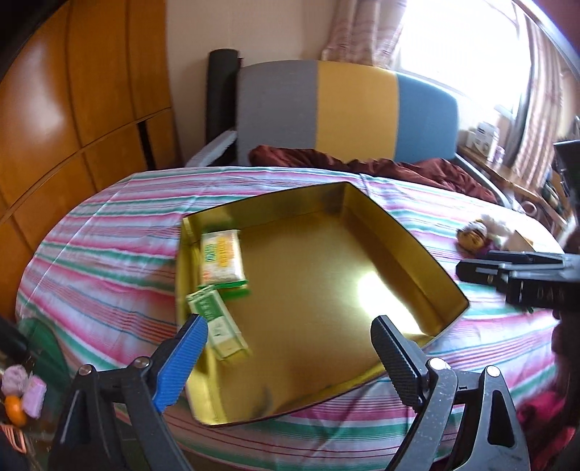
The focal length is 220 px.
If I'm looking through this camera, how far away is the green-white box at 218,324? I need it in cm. ~19.3 cm
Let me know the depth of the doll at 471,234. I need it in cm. ~29.8 cm
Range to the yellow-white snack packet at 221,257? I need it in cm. ~27.5 cm
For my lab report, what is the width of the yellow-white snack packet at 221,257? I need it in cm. ~5.5 cm
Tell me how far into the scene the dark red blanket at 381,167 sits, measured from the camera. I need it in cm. ~51.3 cm
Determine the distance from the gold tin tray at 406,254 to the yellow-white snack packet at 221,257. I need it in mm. ~243 mm
